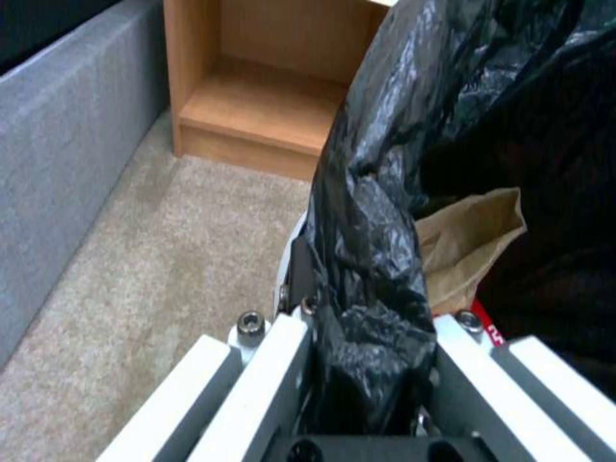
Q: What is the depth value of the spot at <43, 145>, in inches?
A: 14.2 in
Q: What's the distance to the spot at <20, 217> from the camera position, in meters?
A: 0.338 m
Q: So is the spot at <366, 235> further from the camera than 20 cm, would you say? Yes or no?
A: No
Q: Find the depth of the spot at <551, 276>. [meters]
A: 0.206 m
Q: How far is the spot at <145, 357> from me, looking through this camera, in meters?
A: 0.381 m
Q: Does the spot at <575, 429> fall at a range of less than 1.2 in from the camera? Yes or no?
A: No
